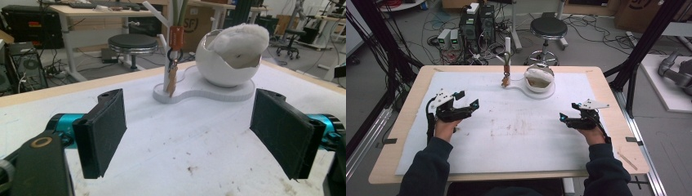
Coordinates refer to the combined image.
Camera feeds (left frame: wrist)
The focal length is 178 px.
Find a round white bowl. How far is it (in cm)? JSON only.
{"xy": [228, 61], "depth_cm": 35.0}
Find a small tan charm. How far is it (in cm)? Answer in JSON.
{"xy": [171, 77], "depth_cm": 32.2}
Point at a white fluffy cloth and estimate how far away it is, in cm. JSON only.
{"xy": [242, 38], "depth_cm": 31.4}
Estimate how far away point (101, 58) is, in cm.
212.9
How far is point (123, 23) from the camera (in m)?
1.75
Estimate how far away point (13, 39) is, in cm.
194.2
